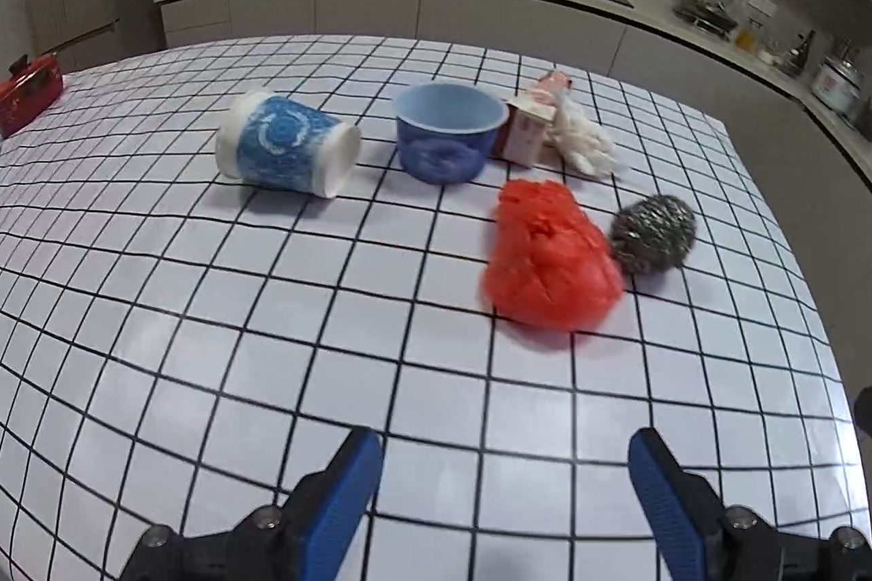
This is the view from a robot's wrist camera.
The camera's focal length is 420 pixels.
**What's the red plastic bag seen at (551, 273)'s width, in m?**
0.070 m

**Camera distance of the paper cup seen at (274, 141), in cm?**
21.7 cm

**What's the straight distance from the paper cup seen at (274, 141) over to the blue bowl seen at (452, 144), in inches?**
4.6 in

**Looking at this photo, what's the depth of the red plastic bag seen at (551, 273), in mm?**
215 mm

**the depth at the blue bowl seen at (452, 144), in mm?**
257 mm

